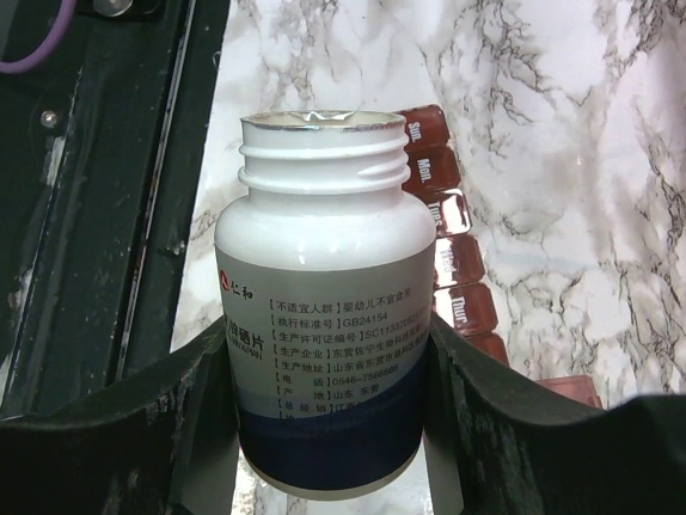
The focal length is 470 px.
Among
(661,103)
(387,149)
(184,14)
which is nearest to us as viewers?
(387,149)

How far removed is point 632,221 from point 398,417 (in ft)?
0.83

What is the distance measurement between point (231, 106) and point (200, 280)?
0.12 meters

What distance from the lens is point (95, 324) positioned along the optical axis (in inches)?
11.68

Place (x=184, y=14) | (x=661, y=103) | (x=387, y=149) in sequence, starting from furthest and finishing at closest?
(x=184, y=14) → (x=661, y=103) → (x=387, y=149)

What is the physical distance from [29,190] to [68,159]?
33mm

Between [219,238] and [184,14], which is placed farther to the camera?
[184,14]

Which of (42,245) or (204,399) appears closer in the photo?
(204,399)

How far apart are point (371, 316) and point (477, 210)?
22.2cm

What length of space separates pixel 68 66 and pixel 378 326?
1.161 feet

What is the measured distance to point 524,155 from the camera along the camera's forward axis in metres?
0.30

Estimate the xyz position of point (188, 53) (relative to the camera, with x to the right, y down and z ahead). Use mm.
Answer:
(-113, -149, 343)

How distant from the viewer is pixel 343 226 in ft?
0.29

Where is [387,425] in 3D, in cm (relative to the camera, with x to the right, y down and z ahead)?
(1.0, 3.8, 10.6)

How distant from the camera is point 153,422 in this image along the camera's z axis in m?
0.07

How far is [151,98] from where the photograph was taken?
33.3 cm

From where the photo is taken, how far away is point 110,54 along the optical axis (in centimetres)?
34.1

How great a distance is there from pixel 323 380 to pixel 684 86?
34.3cm

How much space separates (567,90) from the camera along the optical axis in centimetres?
31.1

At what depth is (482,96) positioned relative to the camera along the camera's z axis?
1.031 feet

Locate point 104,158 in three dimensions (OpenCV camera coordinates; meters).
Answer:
(-0.164, -0.068, 0.323)

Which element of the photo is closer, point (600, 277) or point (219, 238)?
point (219, 238)

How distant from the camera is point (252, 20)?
1.121ft
